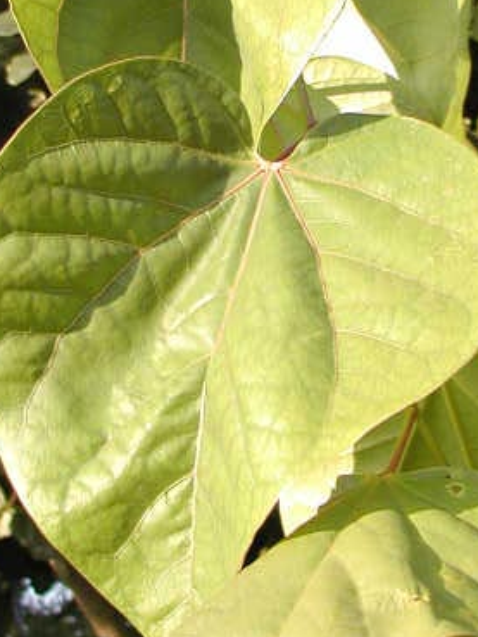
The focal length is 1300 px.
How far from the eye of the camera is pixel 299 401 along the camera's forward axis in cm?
30

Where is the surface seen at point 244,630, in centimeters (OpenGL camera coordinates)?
(0, -7, -28)

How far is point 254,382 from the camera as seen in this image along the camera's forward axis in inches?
12.2

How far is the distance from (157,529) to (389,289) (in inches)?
3.1

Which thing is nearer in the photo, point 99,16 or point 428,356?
point 428,356

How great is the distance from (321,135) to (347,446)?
0.08 m

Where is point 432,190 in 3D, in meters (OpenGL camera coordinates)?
(0.05, 0.03, -0.31)

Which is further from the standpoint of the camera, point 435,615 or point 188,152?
point 188,152

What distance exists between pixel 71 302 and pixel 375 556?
0.30 feet

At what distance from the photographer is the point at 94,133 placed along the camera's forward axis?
1.02ft

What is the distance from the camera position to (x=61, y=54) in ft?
1.18

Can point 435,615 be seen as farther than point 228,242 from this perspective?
No

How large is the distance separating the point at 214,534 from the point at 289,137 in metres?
0.12

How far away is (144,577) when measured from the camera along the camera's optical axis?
1.02 ft

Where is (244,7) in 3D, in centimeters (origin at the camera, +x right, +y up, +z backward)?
(0, 8, -34)

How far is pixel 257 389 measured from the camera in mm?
308

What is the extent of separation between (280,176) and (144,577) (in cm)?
10

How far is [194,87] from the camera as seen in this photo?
329mm

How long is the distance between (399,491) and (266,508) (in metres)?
0.04

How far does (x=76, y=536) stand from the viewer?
0.31 metres

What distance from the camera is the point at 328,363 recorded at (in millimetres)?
300
